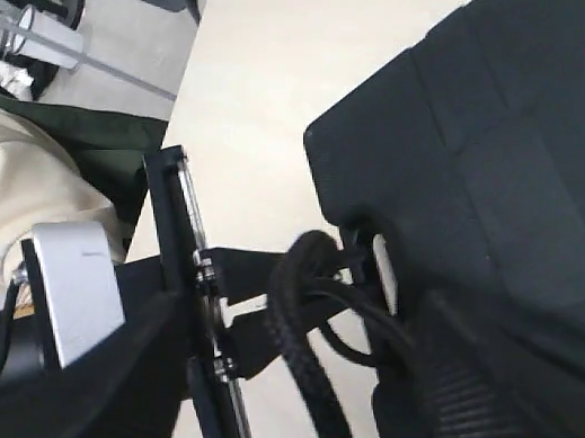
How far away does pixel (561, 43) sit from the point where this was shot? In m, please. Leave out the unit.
0.28
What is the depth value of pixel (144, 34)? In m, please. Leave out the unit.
2.91
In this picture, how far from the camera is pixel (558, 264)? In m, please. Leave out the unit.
0.27
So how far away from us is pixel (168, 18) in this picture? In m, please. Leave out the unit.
2.74
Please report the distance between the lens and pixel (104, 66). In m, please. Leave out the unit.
1.50
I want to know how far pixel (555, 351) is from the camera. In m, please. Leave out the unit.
0.26
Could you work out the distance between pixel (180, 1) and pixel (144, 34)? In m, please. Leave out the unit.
1.47
